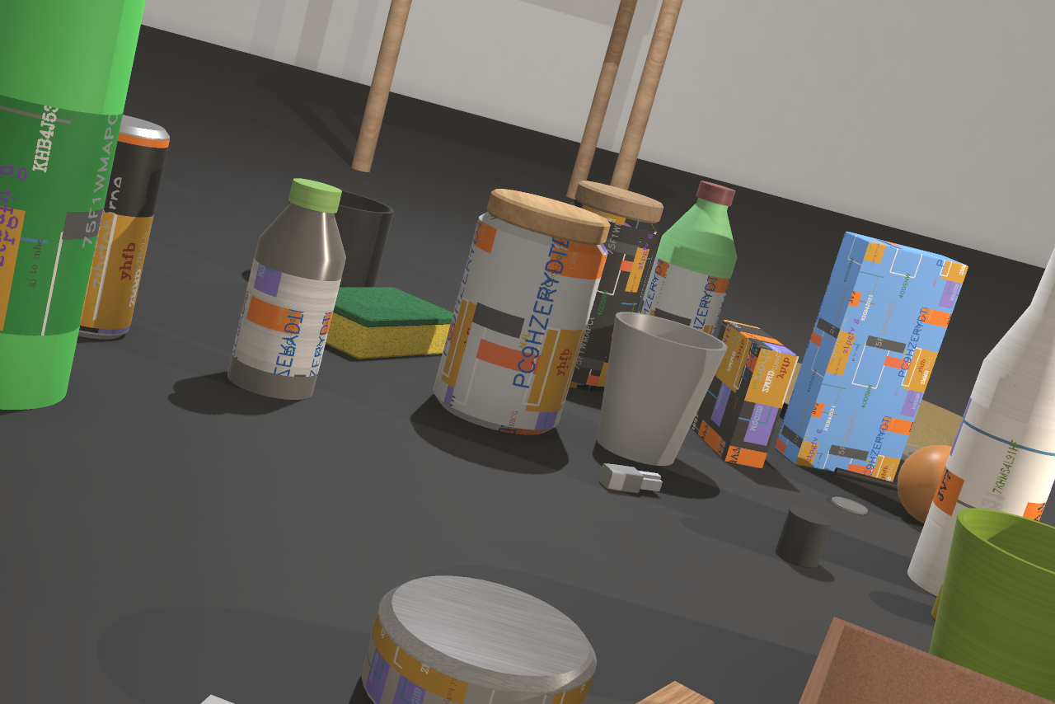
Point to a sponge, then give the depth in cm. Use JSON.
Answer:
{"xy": [386, 324], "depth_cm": 96.0}

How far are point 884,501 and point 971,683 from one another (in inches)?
18.82

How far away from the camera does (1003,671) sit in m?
0.58

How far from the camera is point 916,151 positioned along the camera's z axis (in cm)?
404.9

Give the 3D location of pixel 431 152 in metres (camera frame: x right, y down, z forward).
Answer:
(-0.179, -0.370, 2.488)

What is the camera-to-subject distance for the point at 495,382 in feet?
2.82

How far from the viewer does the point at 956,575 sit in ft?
1.97

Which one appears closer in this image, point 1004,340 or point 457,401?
point 1004,340

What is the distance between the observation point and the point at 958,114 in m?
4.03

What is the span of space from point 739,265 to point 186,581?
1.63 meters

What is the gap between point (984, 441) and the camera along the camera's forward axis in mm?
772

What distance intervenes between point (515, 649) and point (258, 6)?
3529mm

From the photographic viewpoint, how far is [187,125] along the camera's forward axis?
6.305ft

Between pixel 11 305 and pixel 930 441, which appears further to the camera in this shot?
pixel 930 441

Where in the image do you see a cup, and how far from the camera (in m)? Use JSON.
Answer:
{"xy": [654, 386], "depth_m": 0.873}

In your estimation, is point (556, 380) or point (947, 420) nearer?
point (556, 380)

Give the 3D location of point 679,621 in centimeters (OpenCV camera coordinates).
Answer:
(7.4, 13.1, 64.7)

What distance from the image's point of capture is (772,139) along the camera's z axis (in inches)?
157.39

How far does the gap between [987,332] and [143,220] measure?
1633 millimetres
